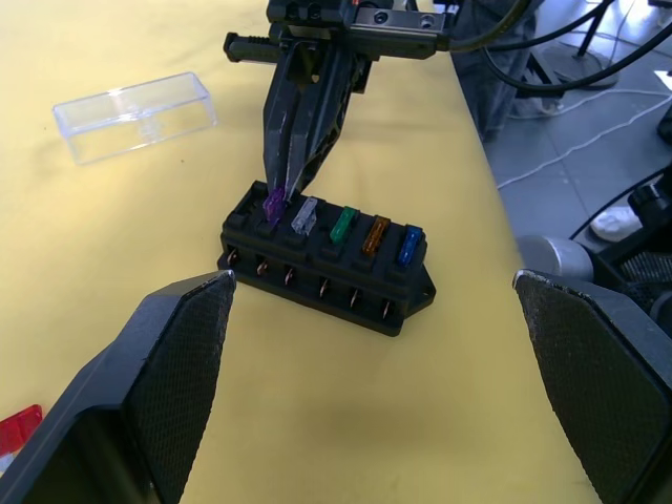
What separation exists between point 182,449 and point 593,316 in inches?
3.02

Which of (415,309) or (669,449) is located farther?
(415,309)

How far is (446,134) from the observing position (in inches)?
11.59

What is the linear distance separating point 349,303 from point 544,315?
107 mm

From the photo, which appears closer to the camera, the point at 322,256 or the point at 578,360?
the point at 578,360

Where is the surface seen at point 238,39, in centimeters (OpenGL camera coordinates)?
(-4.9, 10.9, -20.8)

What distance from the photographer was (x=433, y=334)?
7.76 inches

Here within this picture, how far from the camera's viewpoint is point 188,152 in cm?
25.9

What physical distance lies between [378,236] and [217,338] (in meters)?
0.11

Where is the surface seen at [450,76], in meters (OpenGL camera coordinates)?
(0.098, 0.150, -0.348)

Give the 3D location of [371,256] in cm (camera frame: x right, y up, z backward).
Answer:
(1.6, -0.2, -18.1)

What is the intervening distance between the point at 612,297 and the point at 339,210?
0.445 feet

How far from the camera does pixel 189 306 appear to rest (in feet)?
0.25

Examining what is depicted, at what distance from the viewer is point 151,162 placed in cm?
25.2

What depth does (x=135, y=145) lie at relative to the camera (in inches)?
10.18

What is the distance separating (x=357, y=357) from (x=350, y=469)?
4.9cm

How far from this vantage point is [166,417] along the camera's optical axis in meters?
0.07

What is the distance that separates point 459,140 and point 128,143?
22.2 cm

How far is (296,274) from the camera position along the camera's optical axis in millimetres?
195

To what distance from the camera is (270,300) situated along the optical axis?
0.21 metres

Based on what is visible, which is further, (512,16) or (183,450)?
(512,16)
